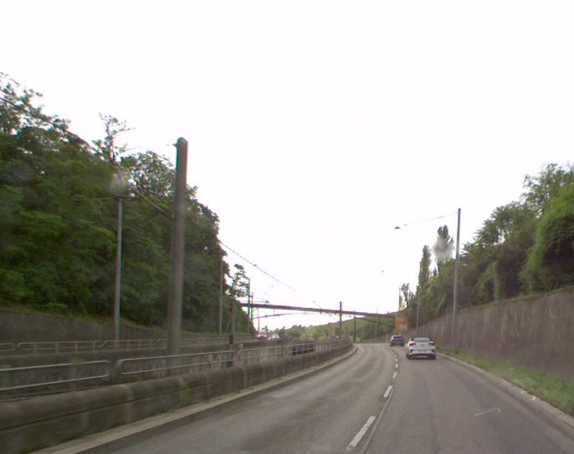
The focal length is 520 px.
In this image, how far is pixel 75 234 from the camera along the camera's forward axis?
42317 mm

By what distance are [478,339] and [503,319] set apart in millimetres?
6856

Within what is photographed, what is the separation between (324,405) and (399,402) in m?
1.65

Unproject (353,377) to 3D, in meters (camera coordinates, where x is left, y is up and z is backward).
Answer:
(-2.28, -5.17, -18.26)

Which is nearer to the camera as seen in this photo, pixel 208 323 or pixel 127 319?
pixel 127 319

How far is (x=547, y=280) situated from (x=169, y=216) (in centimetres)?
1490

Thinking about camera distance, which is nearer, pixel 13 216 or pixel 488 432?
pixel 488 432

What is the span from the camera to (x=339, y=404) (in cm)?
1123

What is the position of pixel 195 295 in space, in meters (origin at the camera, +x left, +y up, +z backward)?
(9.84, -8.12, -66.78)

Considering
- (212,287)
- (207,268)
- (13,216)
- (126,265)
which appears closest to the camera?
(13,216)

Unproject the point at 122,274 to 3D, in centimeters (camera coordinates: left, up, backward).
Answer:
(1243, -414, -4838)

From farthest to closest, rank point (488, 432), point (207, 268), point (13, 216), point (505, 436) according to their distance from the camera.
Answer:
point (207, 268) → point (13, 216) → point (488, 432) → point (505, 436)

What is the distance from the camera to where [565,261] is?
701 inches

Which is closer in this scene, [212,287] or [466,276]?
[466,276]

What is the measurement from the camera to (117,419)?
8944 millimetres

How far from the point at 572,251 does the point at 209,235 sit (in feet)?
244

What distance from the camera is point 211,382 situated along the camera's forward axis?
40.5 ft

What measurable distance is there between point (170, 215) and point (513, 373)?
1040 centimetres

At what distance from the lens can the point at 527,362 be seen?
1647cm

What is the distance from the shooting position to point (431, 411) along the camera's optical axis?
9.57 m

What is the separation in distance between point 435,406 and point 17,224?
36092 millimetres

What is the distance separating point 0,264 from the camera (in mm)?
40093

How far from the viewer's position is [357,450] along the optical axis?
21.4 feet
